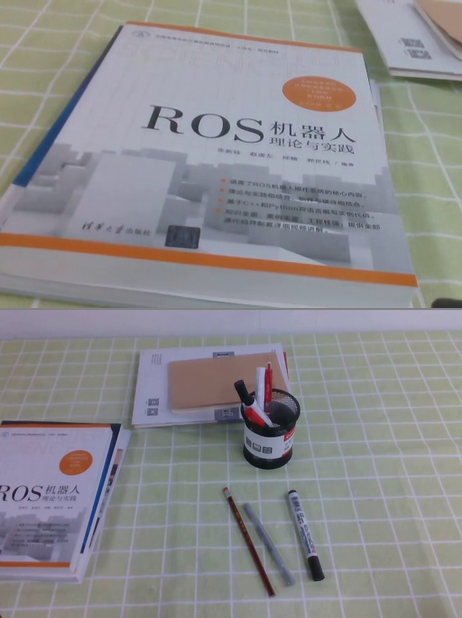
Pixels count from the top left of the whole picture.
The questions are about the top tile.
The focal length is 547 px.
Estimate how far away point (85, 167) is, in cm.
29.6
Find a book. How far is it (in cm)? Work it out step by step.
Pixel: (205, 181)
Edges: (35, 151), (396, 201)
Size in pixels = √((396 − 35)² + (201 − 151)²) = 364 px
Real size ≈ 20.4 cm
Depth = focal length × real size / size in pixels = 547 × 20.4 / 364 = 30.7 cm
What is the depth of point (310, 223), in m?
0.27
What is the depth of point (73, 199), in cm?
27.9
